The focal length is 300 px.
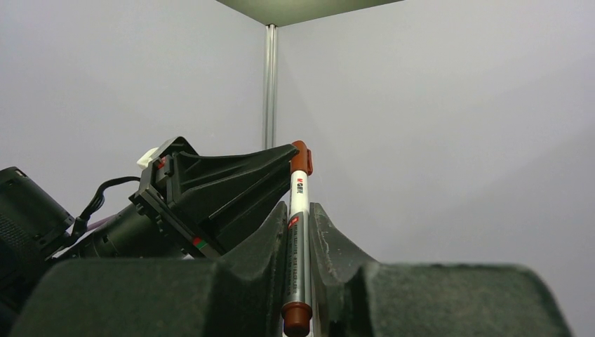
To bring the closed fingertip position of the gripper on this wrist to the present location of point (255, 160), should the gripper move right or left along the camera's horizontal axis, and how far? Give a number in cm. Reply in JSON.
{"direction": "left", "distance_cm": 3.0}

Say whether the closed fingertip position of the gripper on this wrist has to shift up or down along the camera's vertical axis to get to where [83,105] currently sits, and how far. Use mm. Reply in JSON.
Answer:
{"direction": "up", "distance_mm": 149}

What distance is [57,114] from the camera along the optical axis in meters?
0.559

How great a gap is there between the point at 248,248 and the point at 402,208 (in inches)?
28.62

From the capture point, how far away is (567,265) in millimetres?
592

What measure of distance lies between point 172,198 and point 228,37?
83.6 cm

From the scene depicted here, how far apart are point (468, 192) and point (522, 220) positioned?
115 millimetres

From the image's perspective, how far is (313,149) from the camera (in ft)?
2.943

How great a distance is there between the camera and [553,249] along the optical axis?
0.602 meters

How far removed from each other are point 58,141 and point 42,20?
0.726 ft

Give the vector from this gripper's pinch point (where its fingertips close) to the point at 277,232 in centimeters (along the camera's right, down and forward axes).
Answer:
(-0.7, 0.2, -4.6)

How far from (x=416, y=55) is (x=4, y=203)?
78.7 cm

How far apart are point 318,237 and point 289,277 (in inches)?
0.74

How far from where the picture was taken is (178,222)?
0.621ft

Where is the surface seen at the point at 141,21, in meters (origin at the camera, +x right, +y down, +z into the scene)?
(-0.364, -0.345, 0.688)

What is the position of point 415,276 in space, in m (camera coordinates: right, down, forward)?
(0.013, 0.012, 0.033)

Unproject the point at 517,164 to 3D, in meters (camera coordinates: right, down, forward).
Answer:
(0.456, -0.016, 0.631)

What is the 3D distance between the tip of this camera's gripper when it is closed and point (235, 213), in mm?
67

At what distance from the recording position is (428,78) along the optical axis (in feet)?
2.379

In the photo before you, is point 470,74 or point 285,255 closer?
point 285,255

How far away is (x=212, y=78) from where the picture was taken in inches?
33.51

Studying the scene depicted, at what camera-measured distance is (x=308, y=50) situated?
2.987ft

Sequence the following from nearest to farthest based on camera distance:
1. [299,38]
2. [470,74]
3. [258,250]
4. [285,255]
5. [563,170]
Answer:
[258,250]
[285,255]
[563,170]
[470,74]
[299,38]

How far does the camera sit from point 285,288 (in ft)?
0.331

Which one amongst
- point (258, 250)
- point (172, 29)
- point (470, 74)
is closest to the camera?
point (258, 250)

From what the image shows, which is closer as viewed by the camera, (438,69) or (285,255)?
(285,255)

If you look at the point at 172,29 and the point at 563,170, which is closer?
the point at 563,170
